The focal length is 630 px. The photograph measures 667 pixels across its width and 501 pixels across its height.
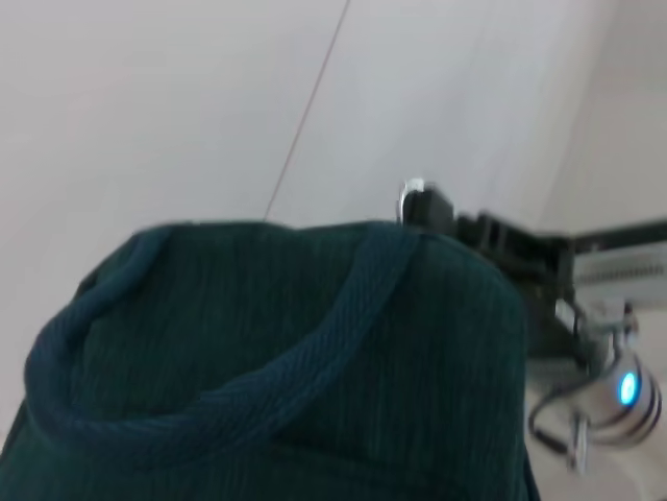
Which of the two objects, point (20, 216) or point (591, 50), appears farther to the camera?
point (591, 50)

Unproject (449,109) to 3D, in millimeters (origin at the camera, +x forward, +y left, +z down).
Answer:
(955, -184, -216)

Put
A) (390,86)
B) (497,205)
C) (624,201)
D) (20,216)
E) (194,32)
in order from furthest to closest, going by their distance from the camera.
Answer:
(624,201) → (497,205) → (390,86) → (194,32) → (20,216)

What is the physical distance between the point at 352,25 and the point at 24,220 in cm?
41.5

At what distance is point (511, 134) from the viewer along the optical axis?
3.962 ft

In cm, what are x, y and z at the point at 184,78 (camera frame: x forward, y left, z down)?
(52.9, 11.8, -14.5)

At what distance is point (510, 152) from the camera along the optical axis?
4.035 ft

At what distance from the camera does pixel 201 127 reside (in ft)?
1.83

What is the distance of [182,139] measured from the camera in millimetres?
544

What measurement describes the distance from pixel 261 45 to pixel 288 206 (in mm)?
173

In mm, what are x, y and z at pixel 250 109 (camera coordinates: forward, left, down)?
(601, 72, -136)

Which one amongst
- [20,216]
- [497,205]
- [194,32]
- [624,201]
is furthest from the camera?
[624,201]

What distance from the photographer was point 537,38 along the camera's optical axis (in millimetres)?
1182

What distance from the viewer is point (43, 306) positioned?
18.98 inches

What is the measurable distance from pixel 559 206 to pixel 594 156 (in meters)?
0.15

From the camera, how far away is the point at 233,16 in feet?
1.82

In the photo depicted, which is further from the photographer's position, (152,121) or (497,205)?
(497,205)

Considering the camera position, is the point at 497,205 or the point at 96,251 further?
the point at 497,205

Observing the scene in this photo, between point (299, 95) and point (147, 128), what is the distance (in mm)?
195

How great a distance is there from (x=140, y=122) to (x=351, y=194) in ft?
1.11

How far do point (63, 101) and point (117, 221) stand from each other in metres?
0.10

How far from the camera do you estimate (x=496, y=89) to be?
42.81 inches

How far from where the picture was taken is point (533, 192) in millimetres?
1429
